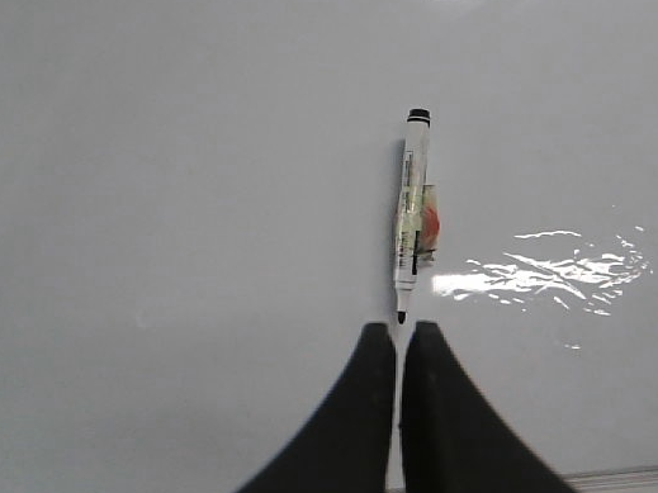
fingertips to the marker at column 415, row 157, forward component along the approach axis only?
29.4 centimeters
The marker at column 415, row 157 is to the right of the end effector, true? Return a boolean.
true
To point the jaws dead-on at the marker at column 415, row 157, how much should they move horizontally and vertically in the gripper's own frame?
1.4 centimeters to the right and 5.2 centimeters down
